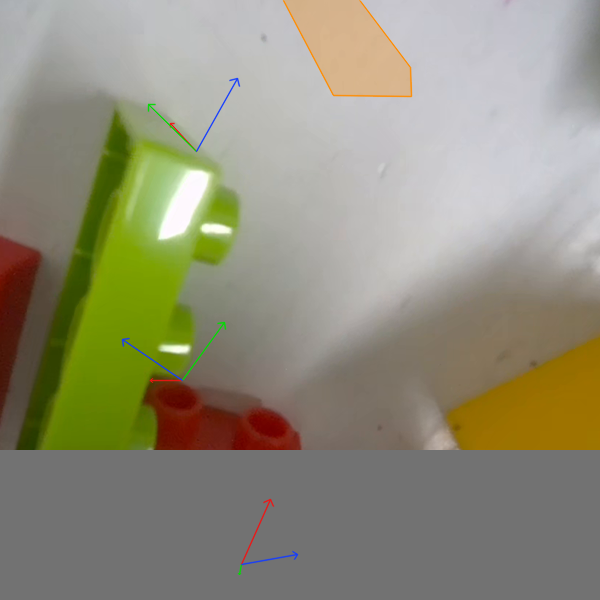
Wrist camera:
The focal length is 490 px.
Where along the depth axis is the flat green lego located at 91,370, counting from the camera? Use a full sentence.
In this image, the depth of the flat green lego located at 91,370 is roughly 5.3 cm.
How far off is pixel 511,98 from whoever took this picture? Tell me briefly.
In camera coordinates, pixel 511,98 has a depth of 8.0 cm.
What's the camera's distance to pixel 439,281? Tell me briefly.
Pixel 439,281 sits 8.6 cm from the camera.
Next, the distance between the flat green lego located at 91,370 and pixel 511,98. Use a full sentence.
The distance from the flat green lego located at 91,370 to pixel 511,98 is 7.0 cm.
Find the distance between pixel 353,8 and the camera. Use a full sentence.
The estimated depth of pixel 353,8 from the camera is 7.6 cm.
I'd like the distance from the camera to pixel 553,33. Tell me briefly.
The distance from the camera to pixel 553,33 is 7.8 cm.
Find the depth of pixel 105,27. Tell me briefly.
Pixel 105,27 is at a depth of 7.5 cm.
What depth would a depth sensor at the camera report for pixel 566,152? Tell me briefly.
Pixel 566,152 lies at roughly 8.2 cm from the camera.
